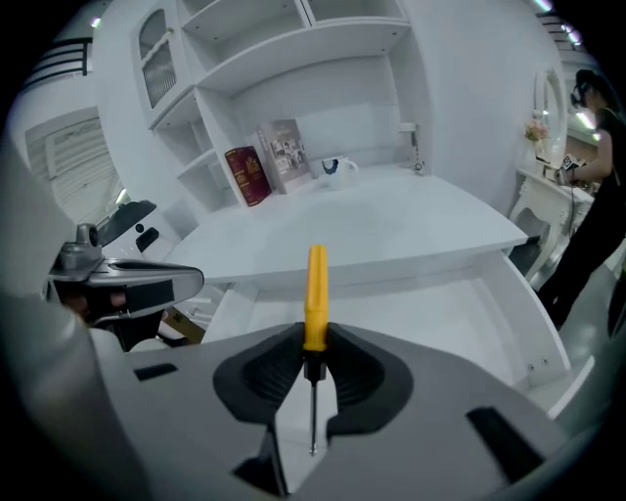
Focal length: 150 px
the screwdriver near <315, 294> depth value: 11.9 cm
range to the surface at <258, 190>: 56.3 cm
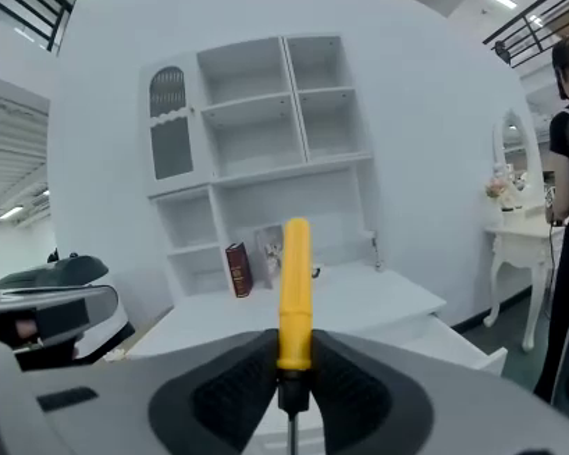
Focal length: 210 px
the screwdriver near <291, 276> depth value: 12.1 cm
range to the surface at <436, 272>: 114.3 cm
